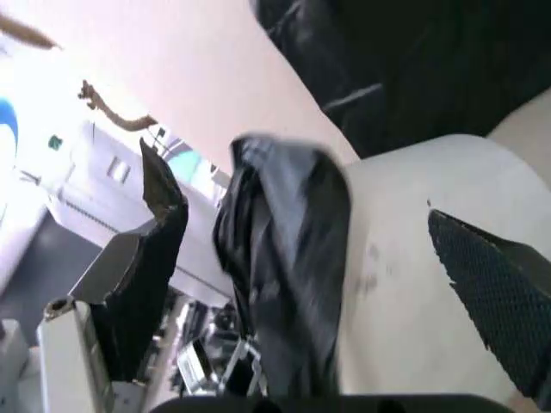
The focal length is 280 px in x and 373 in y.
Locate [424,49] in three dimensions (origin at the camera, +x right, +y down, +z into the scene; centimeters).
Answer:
(16.9, -13.4, 31.2)

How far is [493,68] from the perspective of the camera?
312 millimetres

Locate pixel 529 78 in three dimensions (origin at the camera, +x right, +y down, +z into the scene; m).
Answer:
(0.288, -0.110, 0.314)

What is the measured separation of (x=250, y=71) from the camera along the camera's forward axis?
0.512 meters

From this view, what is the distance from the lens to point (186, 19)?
473 mm

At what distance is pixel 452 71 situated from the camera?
0.318 meters

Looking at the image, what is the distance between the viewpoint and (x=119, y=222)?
1.199m

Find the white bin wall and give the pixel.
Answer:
[404, 259]

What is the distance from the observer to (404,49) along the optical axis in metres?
0.315

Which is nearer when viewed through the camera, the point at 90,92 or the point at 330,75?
the point at 330,75

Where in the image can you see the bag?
(284, 259)

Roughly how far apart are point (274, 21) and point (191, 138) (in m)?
0.427

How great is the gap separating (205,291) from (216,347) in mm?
342

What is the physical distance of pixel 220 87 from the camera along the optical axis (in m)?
0.568

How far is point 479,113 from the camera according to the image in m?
0.336

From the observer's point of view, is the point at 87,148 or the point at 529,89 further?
the point at 87,148

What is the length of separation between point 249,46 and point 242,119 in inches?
6.27

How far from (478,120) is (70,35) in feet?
2.526

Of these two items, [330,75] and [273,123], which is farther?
[273,123]
